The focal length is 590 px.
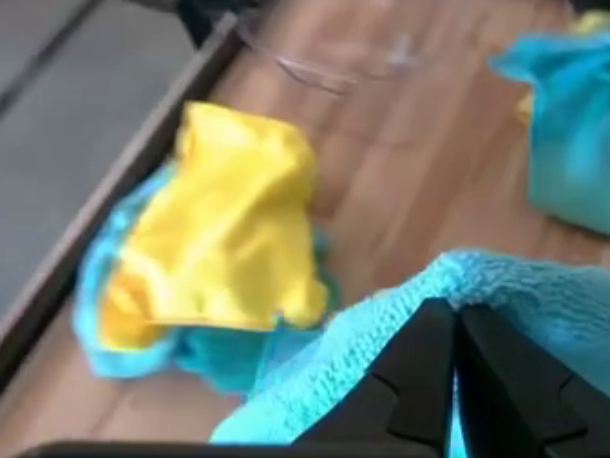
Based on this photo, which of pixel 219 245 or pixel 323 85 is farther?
pixel 323 85

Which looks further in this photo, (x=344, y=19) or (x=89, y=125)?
(x=89, y=125)

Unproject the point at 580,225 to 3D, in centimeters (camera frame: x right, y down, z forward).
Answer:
(22.9, -0.3, 46.0)

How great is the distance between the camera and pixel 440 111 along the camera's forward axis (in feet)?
1.81

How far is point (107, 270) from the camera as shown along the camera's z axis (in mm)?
493

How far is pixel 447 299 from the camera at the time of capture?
3.97 inches

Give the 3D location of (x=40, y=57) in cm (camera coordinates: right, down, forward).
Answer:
(-85.8, -56.9, 209.6)

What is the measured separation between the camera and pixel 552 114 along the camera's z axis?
474mm

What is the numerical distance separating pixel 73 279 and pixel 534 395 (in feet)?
1.75

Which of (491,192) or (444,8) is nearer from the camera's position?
(491,192)

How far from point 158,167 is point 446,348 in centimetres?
53.8

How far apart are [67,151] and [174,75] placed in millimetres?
385

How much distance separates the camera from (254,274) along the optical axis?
41.2 cm

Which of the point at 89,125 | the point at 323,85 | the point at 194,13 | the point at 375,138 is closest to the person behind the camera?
the point at 375,138

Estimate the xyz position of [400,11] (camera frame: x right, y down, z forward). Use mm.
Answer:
(105, -236, 628)

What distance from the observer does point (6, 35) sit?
7.193 ft

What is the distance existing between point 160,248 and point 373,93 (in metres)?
0.27

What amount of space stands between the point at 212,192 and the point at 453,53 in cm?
29.2

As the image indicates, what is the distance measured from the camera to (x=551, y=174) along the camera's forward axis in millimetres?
466

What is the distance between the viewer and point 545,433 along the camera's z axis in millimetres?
57

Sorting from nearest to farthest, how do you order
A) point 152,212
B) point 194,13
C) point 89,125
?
point 152,212
point 194,13
point 89,125

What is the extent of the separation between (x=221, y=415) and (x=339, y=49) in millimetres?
378

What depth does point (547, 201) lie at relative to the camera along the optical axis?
1.521ft
